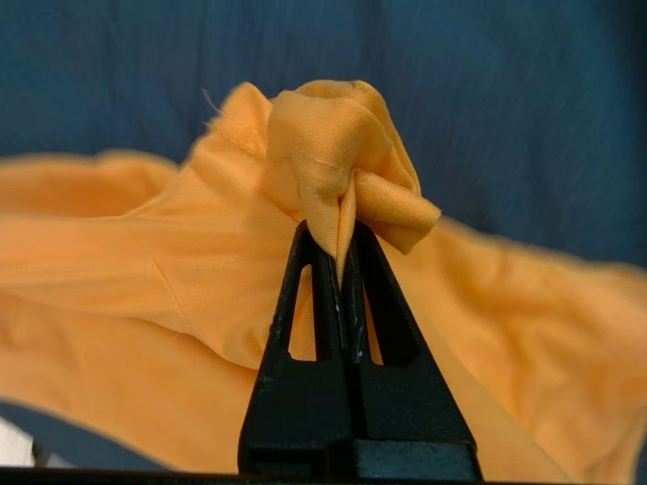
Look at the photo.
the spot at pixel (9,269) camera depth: 19 cm.
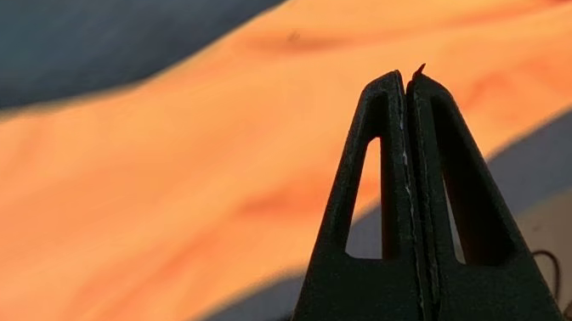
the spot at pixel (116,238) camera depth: 21 cm.
